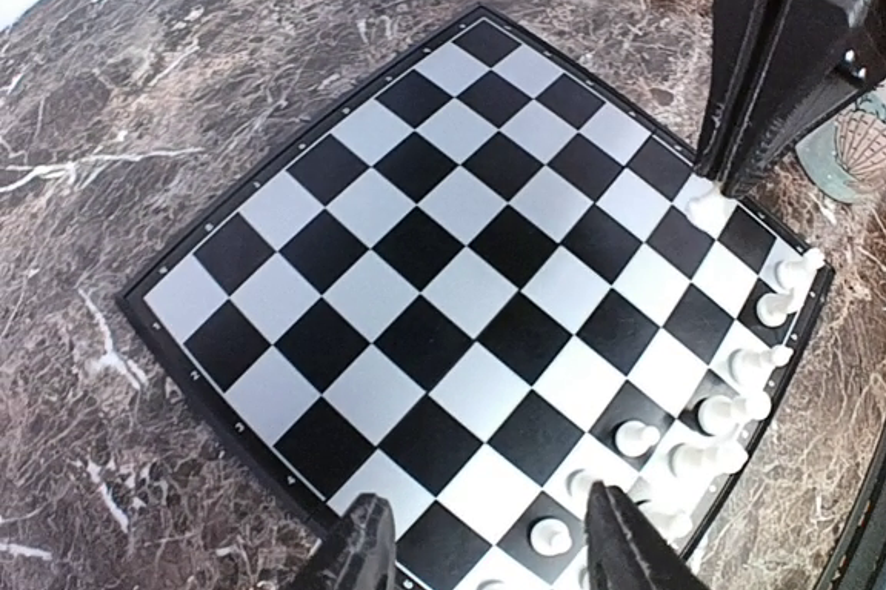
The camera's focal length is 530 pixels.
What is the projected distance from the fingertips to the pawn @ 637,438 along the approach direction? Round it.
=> 10 centimeters
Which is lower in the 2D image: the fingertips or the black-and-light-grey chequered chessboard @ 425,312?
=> The fingertips
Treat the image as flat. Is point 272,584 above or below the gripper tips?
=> Below
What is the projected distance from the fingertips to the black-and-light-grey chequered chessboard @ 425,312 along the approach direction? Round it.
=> 13 centimeters
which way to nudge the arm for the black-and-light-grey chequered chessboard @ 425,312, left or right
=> Left
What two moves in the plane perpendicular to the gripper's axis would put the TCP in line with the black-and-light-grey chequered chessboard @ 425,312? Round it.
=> Left: 3 centimeters, down: 4 centimeters
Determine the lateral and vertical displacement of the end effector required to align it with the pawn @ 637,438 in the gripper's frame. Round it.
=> Right: 7 centimeters, down: 8 centimeters
